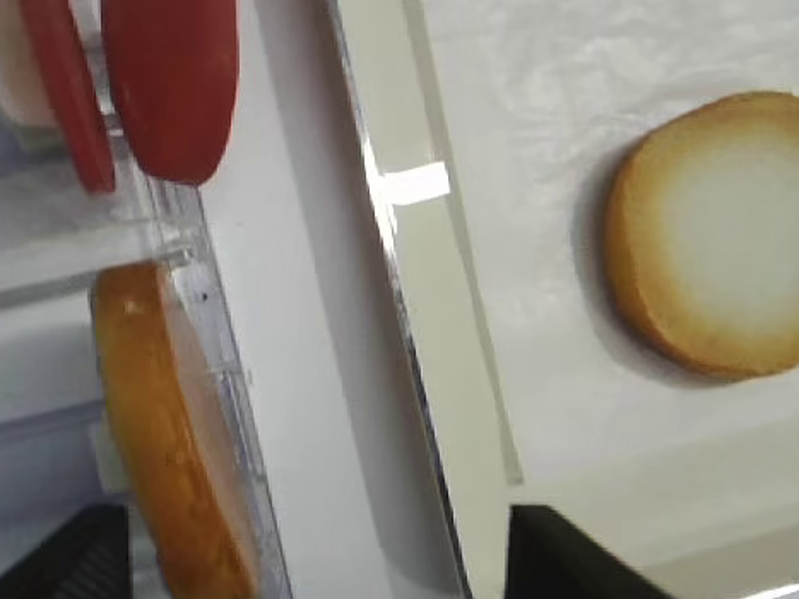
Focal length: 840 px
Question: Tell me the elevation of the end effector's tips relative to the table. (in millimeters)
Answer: Roughly 168 millimeters.

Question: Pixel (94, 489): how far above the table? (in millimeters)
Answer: Roughly 0 millimeters.

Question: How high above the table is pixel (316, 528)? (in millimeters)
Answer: Roughly 0 millimeters.

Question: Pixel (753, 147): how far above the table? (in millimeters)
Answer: Roughly 16 millimeters.

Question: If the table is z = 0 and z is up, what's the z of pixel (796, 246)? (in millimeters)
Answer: Roughly 16 millimeters.

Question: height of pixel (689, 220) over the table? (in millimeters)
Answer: Roughly 16 millimeters.

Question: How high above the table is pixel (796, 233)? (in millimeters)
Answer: Roughly 16 millimeters.

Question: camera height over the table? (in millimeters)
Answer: Roughly 288 millimeters.

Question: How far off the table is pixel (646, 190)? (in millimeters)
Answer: Roughly 17 millimeters.

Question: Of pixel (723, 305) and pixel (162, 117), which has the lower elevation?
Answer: Pixel (723, 305).

